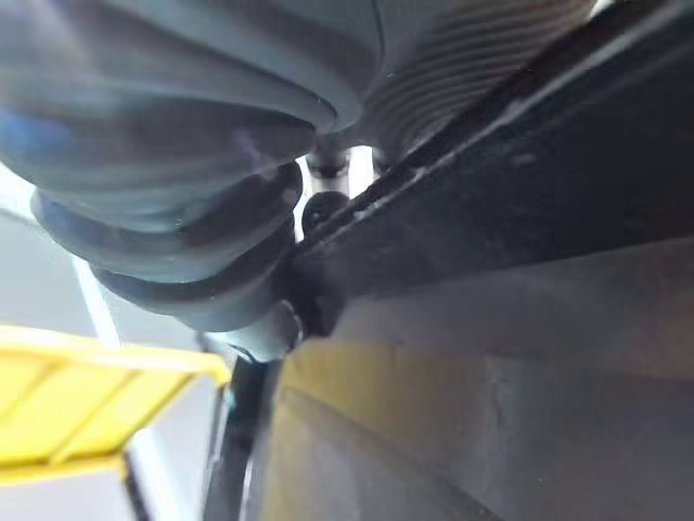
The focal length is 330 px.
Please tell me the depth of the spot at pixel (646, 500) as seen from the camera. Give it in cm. 4.7
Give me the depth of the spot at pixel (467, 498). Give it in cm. 7.1
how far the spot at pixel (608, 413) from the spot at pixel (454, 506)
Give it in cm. 4.2
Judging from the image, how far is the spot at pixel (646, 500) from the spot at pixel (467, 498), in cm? 3.3
